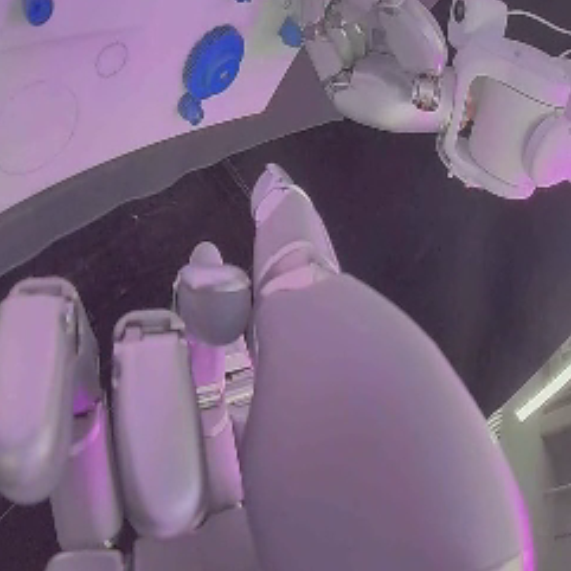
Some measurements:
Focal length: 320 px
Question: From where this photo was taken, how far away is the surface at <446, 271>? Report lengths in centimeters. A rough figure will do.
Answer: Approx. 99 cm

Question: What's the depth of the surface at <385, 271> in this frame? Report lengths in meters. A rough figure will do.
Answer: Approx. 1.05 m

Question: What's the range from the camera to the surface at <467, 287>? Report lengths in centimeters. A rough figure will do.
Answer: Approx. 97 cm

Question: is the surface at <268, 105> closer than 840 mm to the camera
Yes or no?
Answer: Yes

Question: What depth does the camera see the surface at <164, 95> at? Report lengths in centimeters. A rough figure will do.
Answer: Approx. 25 cm

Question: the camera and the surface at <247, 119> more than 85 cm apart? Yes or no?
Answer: No

